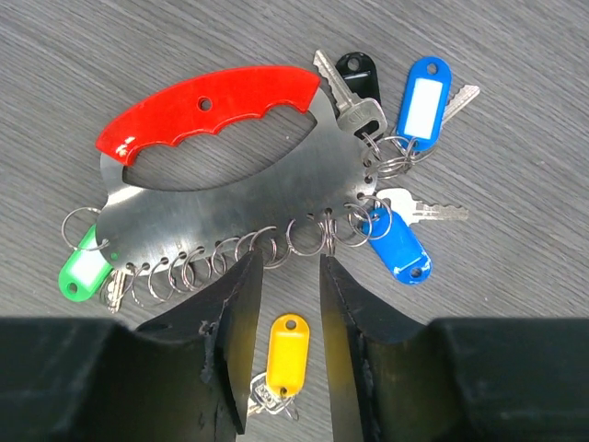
**Question:** With the gripper opened to 35 mm, will the blue-tagged key at x=430, y=74 fit between the fingers?
**Answer:** yes

**Question:** What is the distance between the silver key at x=359, y=110 and the blue-tagged key at x=430, y=74, measured point to point (mm)? Leave out the unit.
**Answer:** 42

**Question:** Can you tell how far the silver key at x=359, y=110 is from the camera (mm)? Leave out the unit.
**Answer:** 186

**Question:** Could you estimate how far the green-tagged key at x=85, y=272 is from the camera (mm)? Leave out the unit.
**Answer:** 190

**Question:** What's the z-distance of the blue-tagged key at x=430, y=74 from the camera (mm)? Leave out the unit.
**Answer:** 186

**Question:** What's the physical length of the blue-tagged key at x=430, y=74 (mm)? Leave out the unit.
**Answer:** 43

